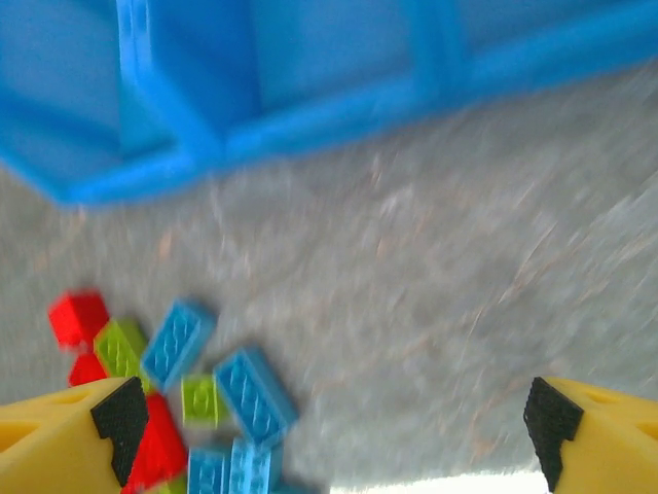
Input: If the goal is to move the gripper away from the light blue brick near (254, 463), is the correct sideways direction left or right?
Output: right
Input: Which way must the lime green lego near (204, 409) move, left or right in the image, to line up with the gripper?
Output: right
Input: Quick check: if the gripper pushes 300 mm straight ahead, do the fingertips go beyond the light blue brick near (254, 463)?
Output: yes
